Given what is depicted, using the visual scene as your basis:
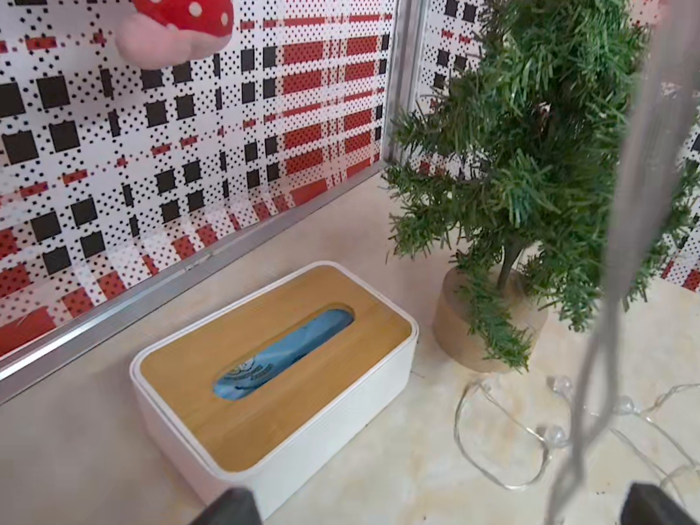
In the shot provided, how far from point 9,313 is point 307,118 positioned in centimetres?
37.0

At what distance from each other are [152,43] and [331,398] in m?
0.248

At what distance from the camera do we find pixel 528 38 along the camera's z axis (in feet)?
0.927

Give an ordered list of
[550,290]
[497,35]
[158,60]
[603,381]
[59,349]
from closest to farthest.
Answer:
[550,290] < [497,35] < [158,60] < [603,381] < [59,349]

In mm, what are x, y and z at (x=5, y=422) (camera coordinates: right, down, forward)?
(-232, 104, 360)

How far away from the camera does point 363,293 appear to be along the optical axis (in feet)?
1.296

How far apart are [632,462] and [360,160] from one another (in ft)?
1.854

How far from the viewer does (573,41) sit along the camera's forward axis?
26.5cm

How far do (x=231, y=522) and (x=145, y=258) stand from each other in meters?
0.465

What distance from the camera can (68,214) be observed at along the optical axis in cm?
43.8

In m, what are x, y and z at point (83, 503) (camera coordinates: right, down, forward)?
(-0.163, 0.142, 0.318)

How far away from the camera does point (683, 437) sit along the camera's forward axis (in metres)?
0.355

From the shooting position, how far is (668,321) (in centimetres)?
47.6

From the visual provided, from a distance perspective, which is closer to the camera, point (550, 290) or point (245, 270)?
point (550, 290)

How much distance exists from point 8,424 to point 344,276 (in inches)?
9.92

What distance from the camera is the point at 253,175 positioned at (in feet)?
1.947

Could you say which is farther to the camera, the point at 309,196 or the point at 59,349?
the point at 309,196

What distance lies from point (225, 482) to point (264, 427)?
3.6 centimetres

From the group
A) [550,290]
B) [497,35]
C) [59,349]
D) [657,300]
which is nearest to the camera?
[550,290]

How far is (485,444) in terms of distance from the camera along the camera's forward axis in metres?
0.351

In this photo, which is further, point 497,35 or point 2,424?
point 2,424

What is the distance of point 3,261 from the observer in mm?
414

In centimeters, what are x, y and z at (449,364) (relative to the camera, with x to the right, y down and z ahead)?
(9.7, 9.2, 41.5)
